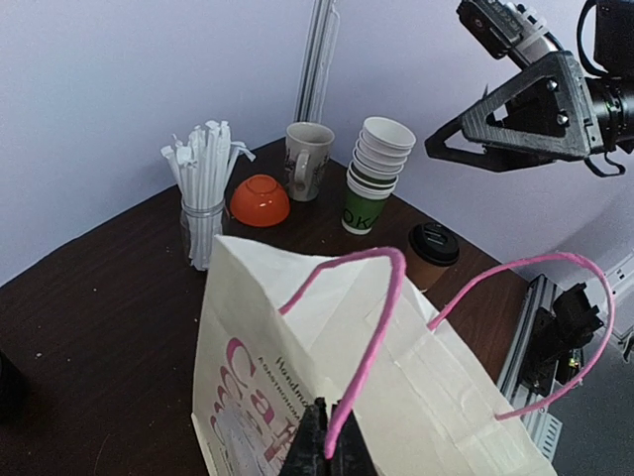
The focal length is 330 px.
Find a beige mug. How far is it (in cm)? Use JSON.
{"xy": [315, 151], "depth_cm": 58.1}
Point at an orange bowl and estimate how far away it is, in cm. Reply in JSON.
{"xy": [261, 205], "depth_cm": 58.5}
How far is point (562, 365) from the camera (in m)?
0.490
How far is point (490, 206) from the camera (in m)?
0.665
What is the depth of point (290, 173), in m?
0.628
